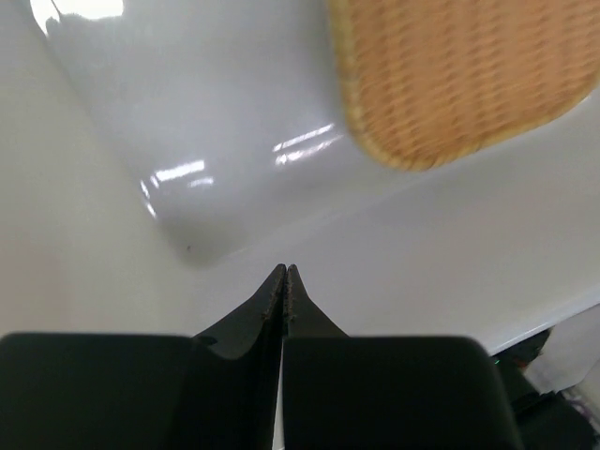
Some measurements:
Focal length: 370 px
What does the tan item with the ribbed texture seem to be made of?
Woven wicker or a similar material
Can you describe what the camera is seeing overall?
The camera looks down at a glossy white surface with bright light reflections on it. A tan woven item with rounded corners is partly in view at the upper right, and the dark gripper fingers fill the bottom of the view. Some dark, blurry items are visible in the lower right corner.
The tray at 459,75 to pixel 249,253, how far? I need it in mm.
They're about 172 mm apart.
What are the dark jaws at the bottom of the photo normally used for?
Gripping and picking up objects
